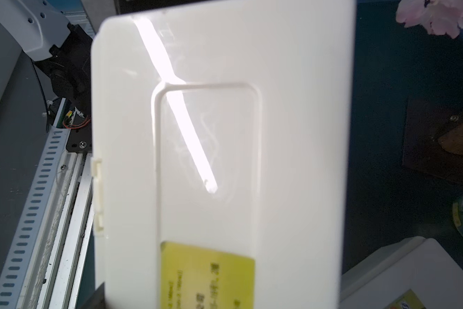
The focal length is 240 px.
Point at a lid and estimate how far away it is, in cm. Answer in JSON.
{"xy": [222, 80], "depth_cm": 6.5}
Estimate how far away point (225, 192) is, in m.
0.068
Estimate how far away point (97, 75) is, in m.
0.076
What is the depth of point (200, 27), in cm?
6.6
